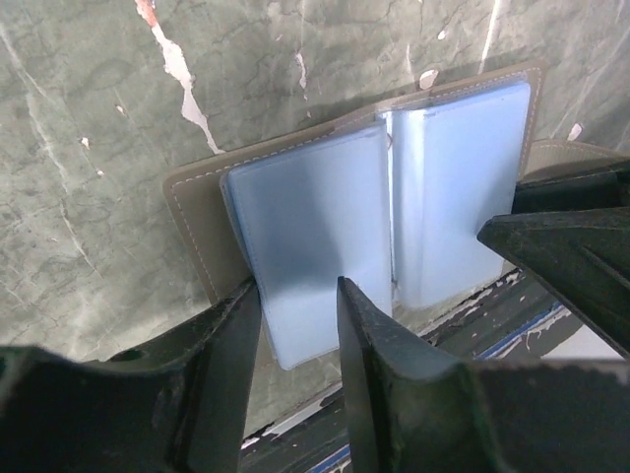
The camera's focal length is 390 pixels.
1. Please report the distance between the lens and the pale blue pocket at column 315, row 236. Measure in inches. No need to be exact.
approx. 6 in
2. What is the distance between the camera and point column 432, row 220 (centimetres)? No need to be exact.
approx. 16 cm
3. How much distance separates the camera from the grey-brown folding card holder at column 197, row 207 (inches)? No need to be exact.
approx. 5 in
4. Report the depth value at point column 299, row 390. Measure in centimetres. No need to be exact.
approx. 20 cm
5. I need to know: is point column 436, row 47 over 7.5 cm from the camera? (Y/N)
Y
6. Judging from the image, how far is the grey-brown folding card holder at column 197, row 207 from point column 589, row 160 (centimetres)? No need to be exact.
approx. 18 cm
